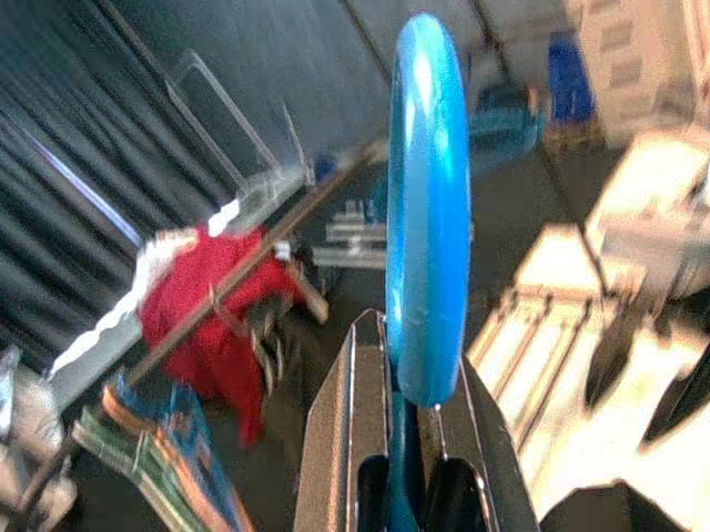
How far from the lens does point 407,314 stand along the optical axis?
6.5cm

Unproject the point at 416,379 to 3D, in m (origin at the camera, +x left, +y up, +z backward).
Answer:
(-0.009, -0.018, -0.067)

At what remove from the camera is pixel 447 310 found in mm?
63

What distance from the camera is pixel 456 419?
0.071 m

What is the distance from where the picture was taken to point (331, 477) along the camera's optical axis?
0.210 ft

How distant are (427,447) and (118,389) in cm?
42.4

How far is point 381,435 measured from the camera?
0.068 meters

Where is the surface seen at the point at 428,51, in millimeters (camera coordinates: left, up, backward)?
(-11, 33, -71)

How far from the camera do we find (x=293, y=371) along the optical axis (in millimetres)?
543

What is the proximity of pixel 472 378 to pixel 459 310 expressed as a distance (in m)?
0.023

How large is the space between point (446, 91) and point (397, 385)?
4.7 centimetres

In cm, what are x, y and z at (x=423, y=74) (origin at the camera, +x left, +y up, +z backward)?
(-1.0, 2.9, -6.9)

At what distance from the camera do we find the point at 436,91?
0.066 meters

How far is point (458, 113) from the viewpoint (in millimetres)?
65

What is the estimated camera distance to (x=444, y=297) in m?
0.062
